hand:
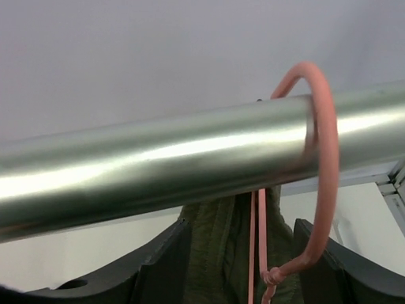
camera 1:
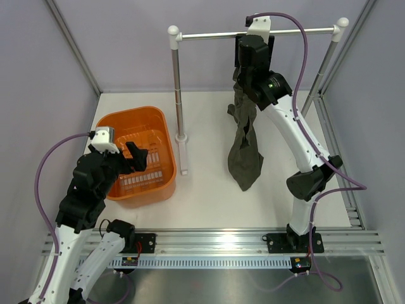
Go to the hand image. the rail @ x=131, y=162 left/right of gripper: Left
